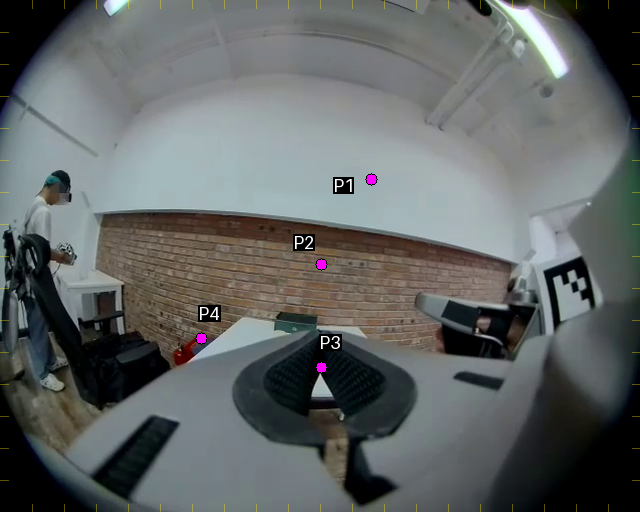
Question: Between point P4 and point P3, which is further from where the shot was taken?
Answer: point P4

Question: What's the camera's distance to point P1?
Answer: 962 mm

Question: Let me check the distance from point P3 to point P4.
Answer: 1235 mm

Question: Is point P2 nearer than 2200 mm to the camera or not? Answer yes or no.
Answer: yes

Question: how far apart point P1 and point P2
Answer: 687 mm

